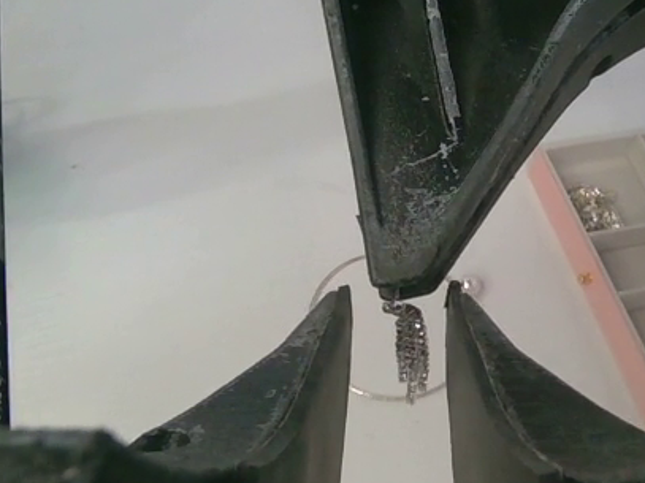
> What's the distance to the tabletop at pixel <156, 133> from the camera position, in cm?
56cm
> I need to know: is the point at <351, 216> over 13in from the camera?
yes
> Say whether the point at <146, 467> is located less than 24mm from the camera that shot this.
no
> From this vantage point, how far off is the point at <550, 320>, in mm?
452mm
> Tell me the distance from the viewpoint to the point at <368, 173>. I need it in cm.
15cm
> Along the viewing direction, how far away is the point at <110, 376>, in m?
0.44m
